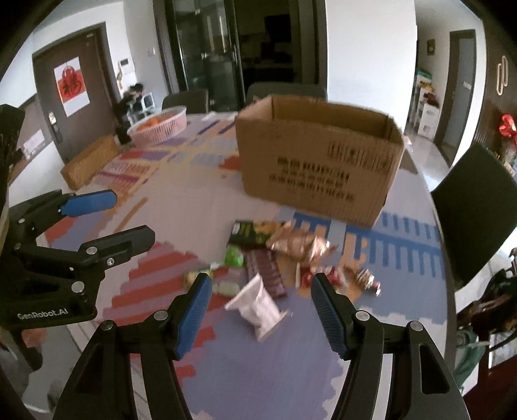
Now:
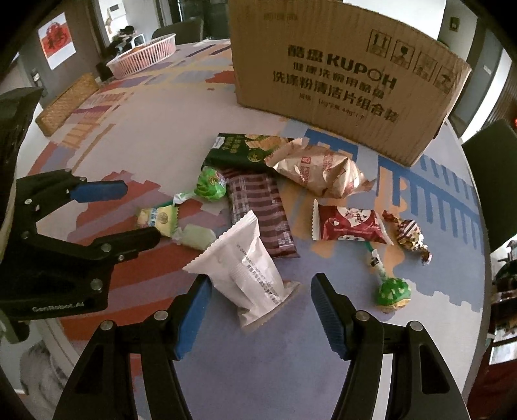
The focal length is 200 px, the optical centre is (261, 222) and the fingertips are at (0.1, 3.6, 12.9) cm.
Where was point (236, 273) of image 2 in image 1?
[253, 307]
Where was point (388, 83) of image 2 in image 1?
[344, 177]
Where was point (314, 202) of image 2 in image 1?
[297, 265]
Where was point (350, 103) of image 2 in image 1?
[321, 193]
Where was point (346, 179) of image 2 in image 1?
[313, 251]
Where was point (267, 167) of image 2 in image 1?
[268, 247]
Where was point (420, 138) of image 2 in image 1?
[373, 208]
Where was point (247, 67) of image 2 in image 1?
[250, 169]
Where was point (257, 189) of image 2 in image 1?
[262, 259]
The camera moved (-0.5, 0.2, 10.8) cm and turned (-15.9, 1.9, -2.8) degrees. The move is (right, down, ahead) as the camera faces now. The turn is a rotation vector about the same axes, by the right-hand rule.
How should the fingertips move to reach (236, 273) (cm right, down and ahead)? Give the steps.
In image 1: (253, 307)
Lens distortion: too large to triangulate
Estimated depth ≈ 10.3 cm
Right of the camera = (x - centre x) · depth / focal length = (236 - 261) · 10.3 / 200 = -1.3 cm
Down from the camera = (y - centre y) · depth / focal length = (273 - 222) · 10.3 / 200 = 2.6 cm
From the fingertips = (right, down, depth) - fingertips = (-1.3, 2.6, 10.3) - (0.1, 3.6, 12.9) = (-1.4, -1.0, -2.6) cm
Between the fingers? maybe
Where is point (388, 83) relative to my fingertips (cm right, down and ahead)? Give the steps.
In image 1: (344, 177)
Lens distortion: too large to triangulate
Estimated depth ≈ 11.7 cm
Right of the camera ≈ 11.2 cm
Down from the camera ≈ -12.3 cm
From the fingertips = (right, down, depth) - fingertips = (11.2, -12.3, 11.7) - (0.1, 3.6, 12.9) = (11.1, -15.9, -1.2) cm
Between the fingers? no
